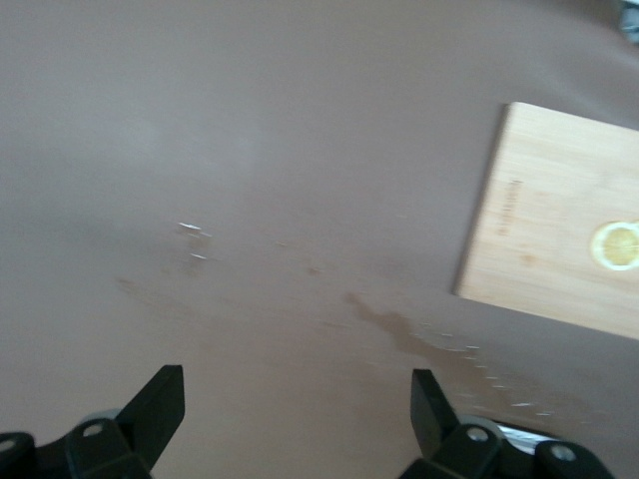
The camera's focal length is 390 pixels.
**Question:** What planar move lines the claw up with the board @ x=559, y=239, no forward motion?
A. 0.30 m left / 0.04 m down
B. 0.30 m right / 0.04 m down
C. 0.30 m right / 0.04 m up
D. 0.30 m left / 0.04 m up
**Answer:** C.

**Question:** How far ahead of the fingertips, in the direction they point, is the board @ x=559, y=239?
A. 0.15 m
B. 0.07 m
C. 0.31 m
D. 0.66 m
**Answer:** C.

